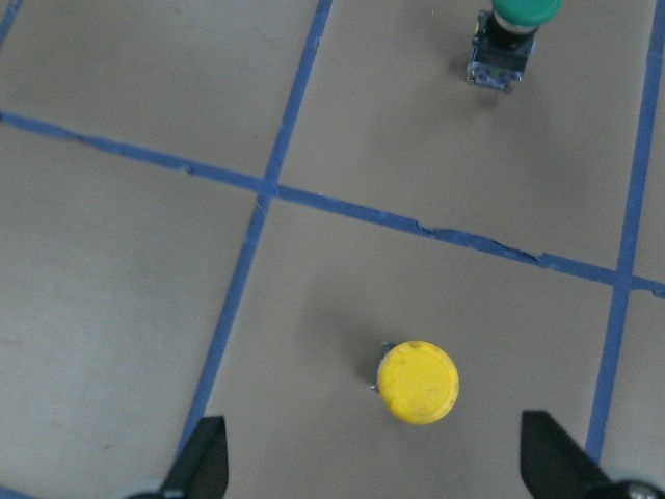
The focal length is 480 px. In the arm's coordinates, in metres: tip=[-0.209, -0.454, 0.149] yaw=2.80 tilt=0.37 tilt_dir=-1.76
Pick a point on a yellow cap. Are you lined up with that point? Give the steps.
Yellow cap: at (419, 378)
Spot straight below the gripper: (370, 399)
Offset right in the image ≈ 0.024 m
Offset up in the image ≈ 0.013 m
Image right, in the arm's axes = (cos(yaw), sin(yaw)) = (cos(2.80), sin(2.80)) = (-0.942, 0.335)
Image up, in the arm's axes = (-sin(yaw), cos(yaw)) = (-0.335, -0.942)
Move = offset right × image right + offset up × image up = 0.024 × (-0.942, 0.335) + 0.013 × (-0.335, -0.942) = (-0.027, -0.004) m
New position = tip + move = (-0.209, -0.454) + (-0.027, -0.004) = (-0.236, -0.458) m
Length of the move = √((-0.027)² + (-0.004)²) = 0.027 m
Lined up (within 0.02 m)? 0.027 ≥ 0.02, so no
